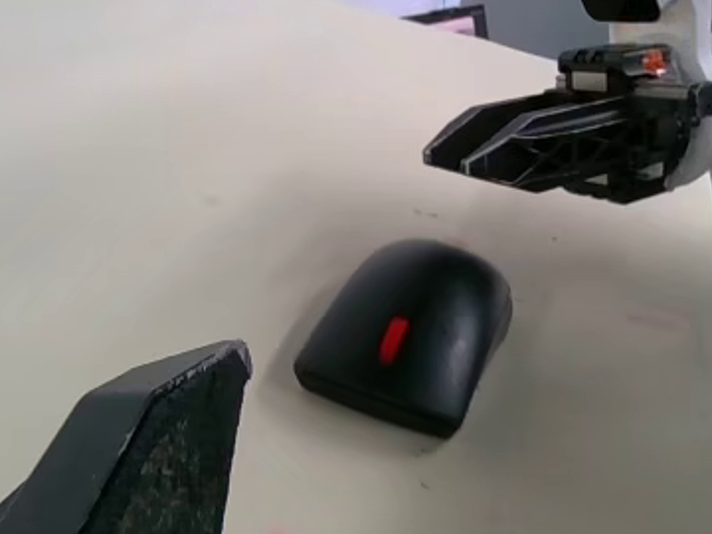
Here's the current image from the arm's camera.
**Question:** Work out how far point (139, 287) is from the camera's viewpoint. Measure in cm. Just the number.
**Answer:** 28.7

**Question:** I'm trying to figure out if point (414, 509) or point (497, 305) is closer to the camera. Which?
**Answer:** point (414, 509)

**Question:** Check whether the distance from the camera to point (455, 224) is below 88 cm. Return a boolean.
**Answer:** True

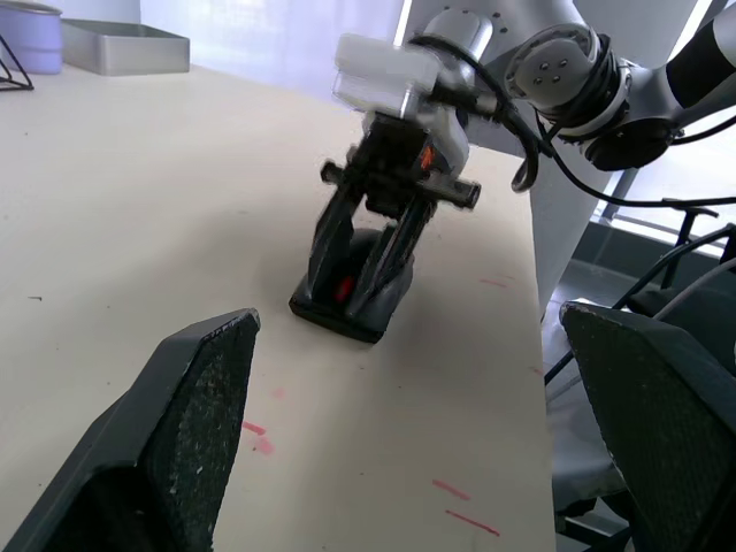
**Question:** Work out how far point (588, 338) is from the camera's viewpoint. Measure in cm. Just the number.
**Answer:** 9.3

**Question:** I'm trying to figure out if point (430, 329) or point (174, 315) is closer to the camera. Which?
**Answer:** point (174, 315)

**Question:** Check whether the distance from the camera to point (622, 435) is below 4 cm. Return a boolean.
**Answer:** False

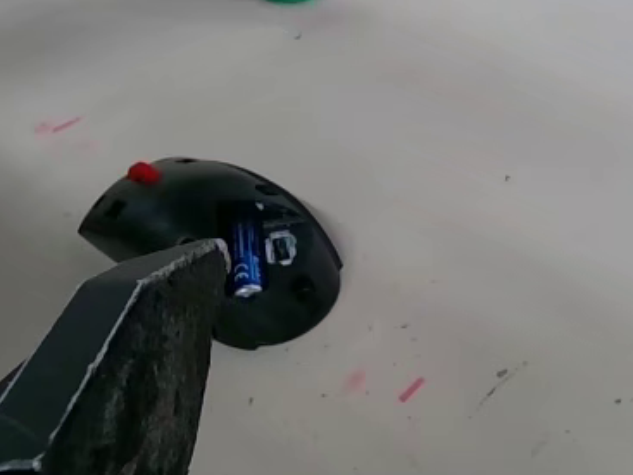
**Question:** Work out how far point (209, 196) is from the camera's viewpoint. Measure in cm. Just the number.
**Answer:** 25.3

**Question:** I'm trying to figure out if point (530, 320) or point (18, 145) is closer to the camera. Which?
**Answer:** point (530, 320)

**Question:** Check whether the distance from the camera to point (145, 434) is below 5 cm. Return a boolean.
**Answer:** False

